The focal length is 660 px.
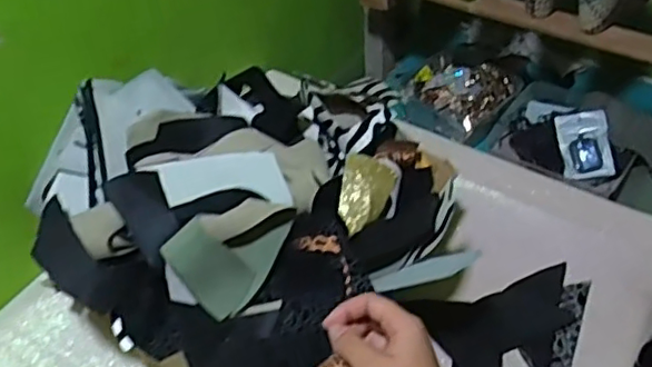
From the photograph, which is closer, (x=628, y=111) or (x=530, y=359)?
(x=530, y=359)

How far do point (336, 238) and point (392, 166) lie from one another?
0.396ft

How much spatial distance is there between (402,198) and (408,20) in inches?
29.68

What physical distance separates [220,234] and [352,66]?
68.7cm

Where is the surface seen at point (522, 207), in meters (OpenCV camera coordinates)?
(0.234, 0.028, 0.777)

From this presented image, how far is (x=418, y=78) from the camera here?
107.9 cm

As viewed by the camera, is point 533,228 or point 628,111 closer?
point 533,228

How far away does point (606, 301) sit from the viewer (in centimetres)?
69.6

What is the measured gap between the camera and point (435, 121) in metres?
1.03

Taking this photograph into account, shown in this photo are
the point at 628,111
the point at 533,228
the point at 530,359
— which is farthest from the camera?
the point at 628,111

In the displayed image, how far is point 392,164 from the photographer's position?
0.66m

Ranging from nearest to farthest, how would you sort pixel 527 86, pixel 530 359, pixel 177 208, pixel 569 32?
pixel 177 208 < pixel 530 359 < pixel 569 32 < pixel 527 86

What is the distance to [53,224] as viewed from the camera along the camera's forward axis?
22.47 inches

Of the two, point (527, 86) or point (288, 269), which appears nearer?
point (288, 269)

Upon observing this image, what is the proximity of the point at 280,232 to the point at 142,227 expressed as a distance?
0.12 metres

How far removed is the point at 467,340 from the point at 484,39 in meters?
0.72

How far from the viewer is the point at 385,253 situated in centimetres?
66.0

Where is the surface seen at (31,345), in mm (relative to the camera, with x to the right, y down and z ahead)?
(-306, 169, 696)

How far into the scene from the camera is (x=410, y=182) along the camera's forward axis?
665 mm

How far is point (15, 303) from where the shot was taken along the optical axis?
28.42 inches

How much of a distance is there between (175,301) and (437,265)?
230 mm

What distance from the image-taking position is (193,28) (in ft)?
2.69

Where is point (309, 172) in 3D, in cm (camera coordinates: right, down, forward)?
(-1.4, -1.0, 62.0)
